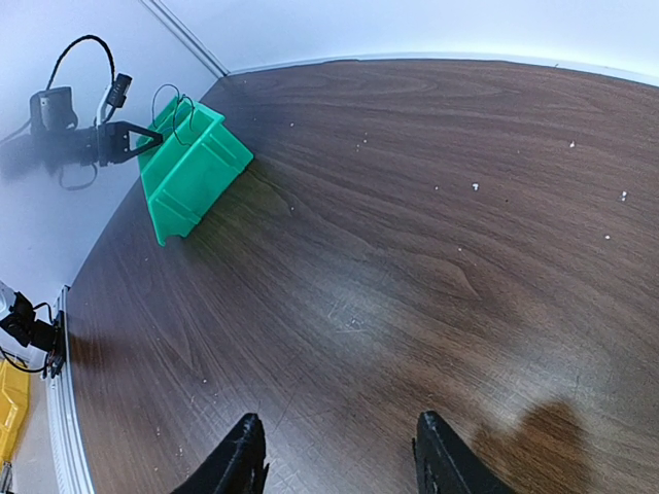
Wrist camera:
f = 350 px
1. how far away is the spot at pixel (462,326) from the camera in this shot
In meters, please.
0.204
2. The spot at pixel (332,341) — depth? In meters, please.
0.250
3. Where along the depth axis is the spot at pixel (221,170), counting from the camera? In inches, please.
17.0
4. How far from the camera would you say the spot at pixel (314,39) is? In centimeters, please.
52.0
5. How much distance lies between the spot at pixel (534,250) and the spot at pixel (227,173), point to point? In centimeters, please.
37.4
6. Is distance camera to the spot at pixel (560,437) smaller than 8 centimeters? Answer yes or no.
no
